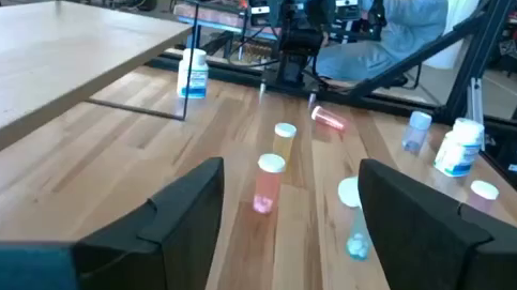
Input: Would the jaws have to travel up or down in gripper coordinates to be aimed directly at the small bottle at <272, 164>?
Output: down
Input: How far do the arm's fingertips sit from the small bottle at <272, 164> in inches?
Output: approximately 9.4in
